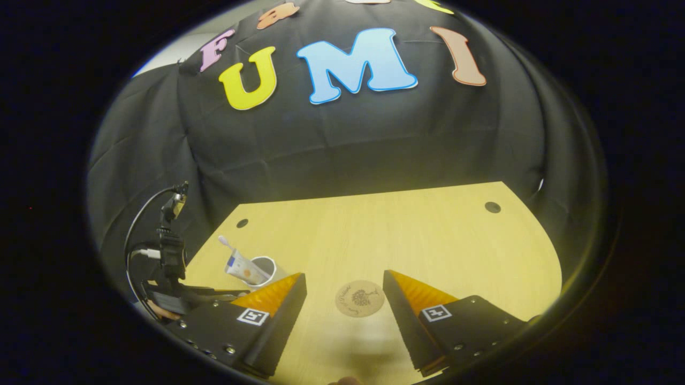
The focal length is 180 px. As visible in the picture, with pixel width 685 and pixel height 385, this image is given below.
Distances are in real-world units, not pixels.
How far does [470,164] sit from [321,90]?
58.3 cm

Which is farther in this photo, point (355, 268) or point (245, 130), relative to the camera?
point (245, 130)

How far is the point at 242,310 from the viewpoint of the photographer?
65 mm

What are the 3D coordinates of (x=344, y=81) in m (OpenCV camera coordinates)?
(0.005, -0.422, 0.434)

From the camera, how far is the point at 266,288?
0.358 ft

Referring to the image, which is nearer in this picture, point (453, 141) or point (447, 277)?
point (447, 277)

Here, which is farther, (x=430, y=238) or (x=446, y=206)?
(x=446, y=206)

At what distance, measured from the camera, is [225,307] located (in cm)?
6.2

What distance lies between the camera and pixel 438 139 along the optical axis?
458mm

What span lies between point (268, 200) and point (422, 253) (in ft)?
2.320

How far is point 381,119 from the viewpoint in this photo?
0.476 metres

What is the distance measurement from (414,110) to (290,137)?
450mm

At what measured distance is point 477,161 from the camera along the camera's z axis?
452 mm

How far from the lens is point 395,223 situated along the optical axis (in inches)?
16.94

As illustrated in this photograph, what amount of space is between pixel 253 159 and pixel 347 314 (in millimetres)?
727

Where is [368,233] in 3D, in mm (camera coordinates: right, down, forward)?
(64, 104, 418)

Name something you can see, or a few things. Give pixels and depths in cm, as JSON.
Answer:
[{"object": "pale wooden desktop", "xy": [406, 235], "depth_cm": 38.4}]

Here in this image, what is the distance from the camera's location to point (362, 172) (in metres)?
0.604
